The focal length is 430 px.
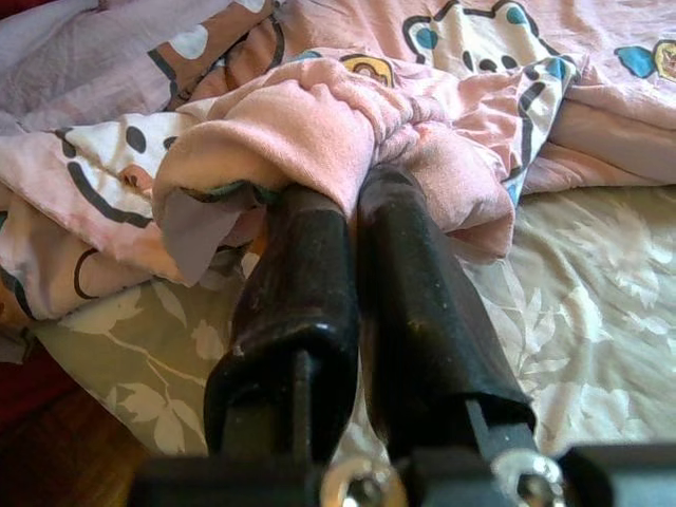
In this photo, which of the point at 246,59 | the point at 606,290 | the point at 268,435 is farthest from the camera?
the point at 246,59

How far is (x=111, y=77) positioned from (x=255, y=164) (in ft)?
1.203

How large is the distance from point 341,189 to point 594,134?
1.336 feet

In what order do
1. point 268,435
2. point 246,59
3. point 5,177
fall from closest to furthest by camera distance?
point 268,435 → point 5,177 → point 246,59

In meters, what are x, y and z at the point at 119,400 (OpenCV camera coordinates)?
(-0.179, 0.126, 0.353)

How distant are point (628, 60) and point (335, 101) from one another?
0.548 metres

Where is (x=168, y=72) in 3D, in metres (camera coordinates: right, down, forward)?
(-0.155, -0.168, 0.395)

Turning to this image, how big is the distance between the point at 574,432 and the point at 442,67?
0.370m

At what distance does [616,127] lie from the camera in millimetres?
377

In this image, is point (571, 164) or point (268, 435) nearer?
point (268, 435)

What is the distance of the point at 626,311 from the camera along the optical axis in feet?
1.212

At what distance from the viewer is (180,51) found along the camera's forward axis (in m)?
0.405

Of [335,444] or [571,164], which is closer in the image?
[335,444]

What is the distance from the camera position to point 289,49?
456mm

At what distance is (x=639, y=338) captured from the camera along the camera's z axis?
35.9 cm

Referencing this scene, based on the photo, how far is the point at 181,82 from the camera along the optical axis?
1.317 feet

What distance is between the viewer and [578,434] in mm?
325

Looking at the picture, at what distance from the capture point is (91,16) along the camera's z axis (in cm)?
38.0

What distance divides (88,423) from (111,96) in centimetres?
69.0

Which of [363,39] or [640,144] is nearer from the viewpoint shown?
[640,144]

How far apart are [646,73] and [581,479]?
57.2 centimetres

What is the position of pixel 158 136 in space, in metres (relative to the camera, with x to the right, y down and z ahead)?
(-0.147, -0.096, 0.353)

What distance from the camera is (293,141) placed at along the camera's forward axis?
3.05 inches
